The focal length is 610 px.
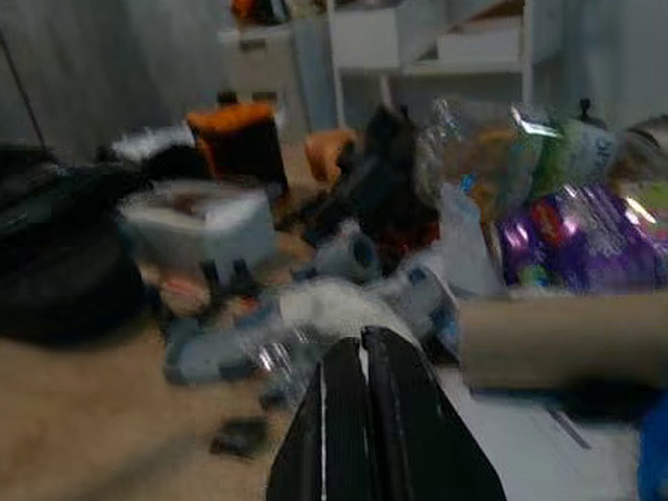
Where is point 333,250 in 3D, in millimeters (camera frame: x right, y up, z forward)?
(-1, 0, 382)

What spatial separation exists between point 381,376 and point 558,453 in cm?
16.7

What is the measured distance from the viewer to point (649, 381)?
23.4 centimetres

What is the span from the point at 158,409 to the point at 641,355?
0.233m

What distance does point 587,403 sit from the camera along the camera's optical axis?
0.241m

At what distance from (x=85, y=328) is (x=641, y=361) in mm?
314

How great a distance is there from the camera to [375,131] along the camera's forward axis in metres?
0.425

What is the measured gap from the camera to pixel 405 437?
0.074 m

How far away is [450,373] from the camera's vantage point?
280mm

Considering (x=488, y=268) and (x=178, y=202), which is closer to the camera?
(x=488, y=268)

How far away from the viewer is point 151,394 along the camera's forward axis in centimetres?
33.7

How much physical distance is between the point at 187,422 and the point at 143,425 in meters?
0.024

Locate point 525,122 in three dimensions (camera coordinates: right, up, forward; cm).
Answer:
(10.4, 7.0, 33.7)

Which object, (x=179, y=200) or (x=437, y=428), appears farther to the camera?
(x=179, y=200)

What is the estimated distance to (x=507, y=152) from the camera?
33.2 centimetres

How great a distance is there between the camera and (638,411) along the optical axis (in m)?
0.233

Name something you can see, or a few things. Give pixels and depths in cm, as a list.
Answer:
- tube (586, 337): 24.0 cm

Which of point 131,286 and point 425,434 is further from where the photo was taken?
point 131,286
